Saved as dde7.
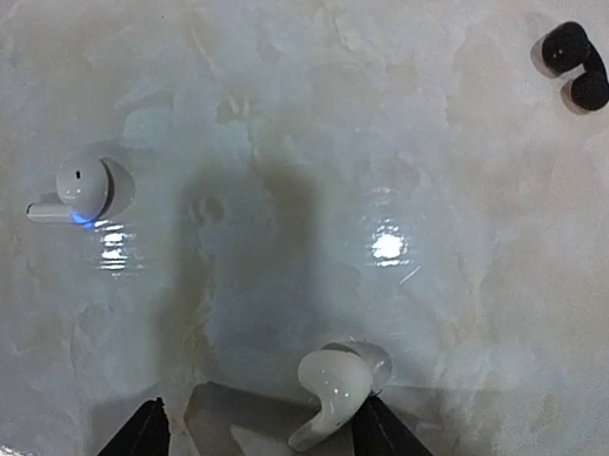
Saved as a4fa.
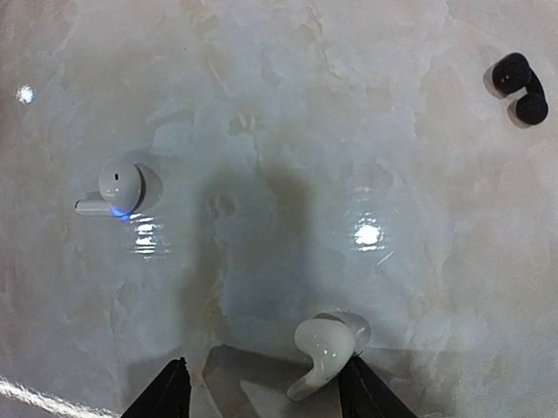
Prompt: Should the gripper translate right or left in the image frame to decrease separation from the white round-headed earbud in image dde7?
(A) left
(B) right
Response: A

